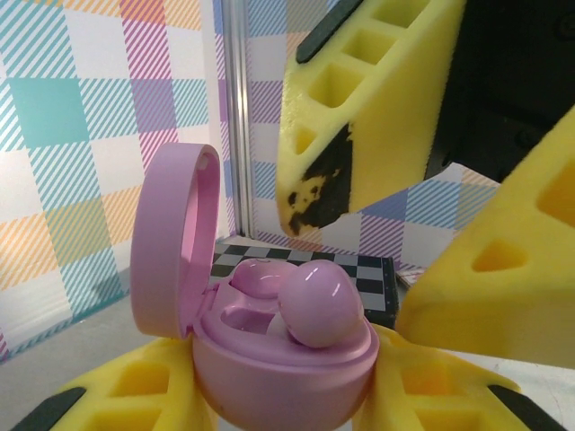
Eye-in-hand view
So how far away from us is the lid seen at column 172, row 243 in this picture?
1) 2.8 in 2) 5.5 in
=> 1
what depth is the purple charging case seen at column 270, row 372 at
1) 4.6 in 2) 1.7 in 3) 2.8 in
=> 3
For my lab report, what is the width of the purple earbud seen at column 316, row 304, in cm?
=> 1.7 cm
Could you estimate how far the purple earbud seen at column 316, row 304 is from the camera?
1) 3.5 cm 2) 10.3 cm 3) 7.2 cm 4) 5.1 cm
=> 3
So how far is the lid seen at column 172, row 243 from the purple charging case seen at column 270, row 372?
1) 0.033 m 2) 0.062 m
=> 1
